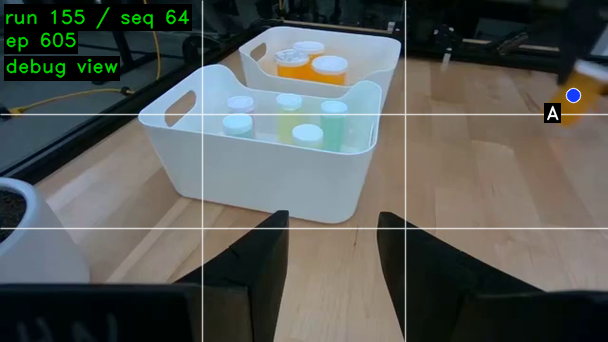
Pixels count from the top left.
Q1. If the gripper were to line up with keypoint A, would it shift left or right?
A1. right

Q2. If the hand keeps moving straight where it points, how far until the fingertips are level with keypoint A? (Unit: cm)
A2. 27.0

